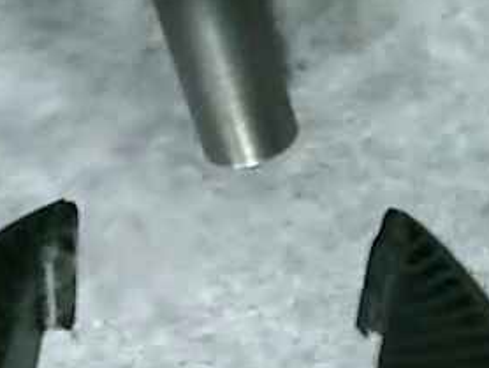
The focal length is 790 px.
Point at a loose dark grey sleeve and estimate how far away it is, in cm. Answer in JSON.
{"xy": [224, 60], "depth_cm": 13.3}
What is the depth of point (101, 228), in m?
0.161
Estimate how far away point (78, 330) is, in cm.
17.0
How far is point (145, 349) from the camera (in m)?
0.173
